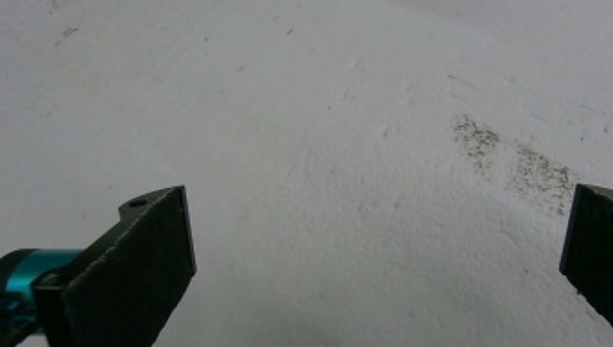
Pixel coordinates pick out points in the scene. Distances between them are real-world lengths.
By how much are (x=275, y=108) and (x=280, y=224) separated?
57 millimetres

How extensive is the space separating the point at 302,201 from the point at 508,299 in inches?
3.12

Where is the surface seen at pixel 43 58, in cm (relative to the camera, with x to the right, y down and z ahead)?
(-14.1, -6.2, 22.1)

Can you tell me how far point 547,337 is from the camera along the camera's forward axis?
0.370 ft

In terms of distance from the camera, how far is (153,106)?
189 millimetres

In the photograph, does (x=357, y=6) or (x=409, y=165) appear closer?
(x=409, y=165)

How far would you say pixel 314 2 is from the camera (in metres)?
0.212

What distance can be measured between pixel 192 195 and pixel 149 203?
0.079 m

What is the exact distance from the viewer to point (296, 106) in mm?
176

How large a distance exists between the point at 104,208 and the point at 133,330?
0.106 meters

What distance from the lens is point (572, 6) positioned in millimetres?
183

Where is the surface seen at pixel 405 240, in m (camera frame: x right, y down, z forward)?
(0.035, 0.024, 0.136)

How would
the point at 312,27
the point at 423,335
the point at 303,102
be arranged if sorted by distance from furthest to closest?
the point at 312,27 → the point at 303,102 → the point at 423,335

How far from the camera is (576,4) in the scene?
0.183 metres

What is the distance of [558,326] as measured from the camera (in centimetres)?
11.4

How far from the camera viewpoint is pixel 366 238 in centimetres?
13.9

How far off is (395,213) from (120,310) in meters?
0.098

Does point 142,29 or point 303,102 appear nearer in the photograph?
point 303,102

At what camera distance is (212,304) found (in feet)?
0.444

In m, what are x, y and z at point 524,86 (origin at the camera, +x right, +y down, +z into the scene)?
(0.094, -0.038, 0.162)

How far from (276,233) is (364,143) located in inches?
2.01

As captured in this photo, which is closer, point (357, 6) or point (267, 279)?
point (267, 279)

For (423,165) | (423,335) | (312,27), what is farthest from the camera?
(312,27)
